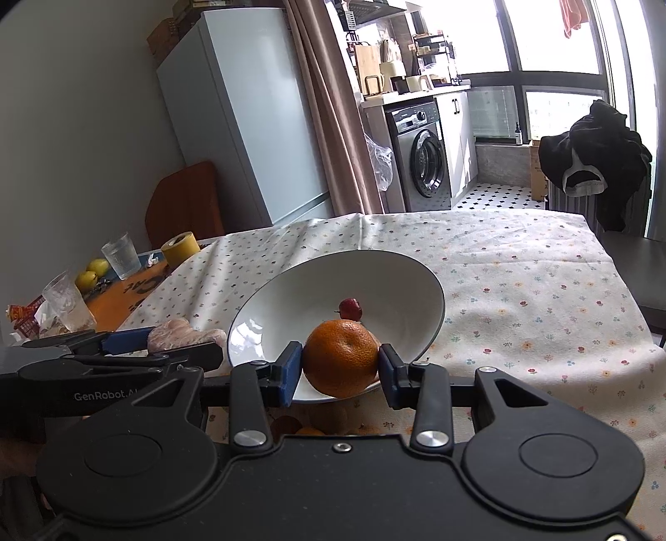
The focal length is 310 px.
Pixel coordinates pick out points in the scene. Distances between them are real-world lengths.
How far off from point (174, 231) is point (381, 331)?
1.157 meters

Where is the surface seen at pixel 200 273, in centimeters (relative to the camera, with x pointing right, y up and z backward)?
(-25.2, 0.1, -51.6)

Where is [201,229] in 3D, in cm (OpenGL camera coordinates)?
(-53.5, 17.4, -109.6)

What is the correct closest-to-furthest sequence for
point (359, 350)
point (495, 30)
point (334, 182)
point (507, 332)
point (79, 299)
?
point (359, 350), point (507, 332), point (79, 299), point (334, 182), point (495, 30)

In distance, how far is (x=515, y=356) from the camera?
222 millimetres

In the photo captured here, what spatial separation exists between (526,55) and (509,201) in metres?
1.268

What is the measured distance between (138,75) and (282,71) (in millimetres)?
714

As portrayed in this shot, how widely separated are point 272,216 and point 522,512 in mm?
1130

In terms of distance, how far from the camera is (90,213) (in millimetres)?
978

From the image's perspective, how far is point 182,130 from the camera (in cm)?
114.0

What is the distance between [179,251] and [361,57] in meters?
1.429

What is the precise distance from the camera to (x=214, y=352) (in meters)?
0.183

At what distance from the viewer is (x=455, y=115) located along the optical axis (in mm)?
2029

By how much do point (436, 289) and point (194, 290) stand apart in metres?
0.388

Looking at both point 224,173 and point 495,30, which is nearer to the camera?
point 224,173

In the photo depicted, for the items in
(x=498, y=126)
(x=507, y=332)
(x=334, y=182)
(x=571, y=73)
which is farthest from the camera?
(x=498, y=126)

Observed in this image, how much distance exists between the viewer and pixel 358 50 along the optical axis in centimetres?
132.3

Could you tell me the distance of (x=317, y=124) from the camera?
44.98 inches

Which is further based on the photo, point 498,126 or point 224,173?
point 498,126

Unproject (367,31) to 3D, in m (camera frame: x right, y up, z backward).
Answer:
(0.221, 2.060, -2.025)

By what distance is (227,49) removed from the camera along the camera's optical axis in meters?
0.798

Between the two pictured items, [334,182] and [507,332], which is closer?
[507,332]

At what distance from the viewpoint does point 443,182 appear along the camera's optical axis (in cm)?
199.6
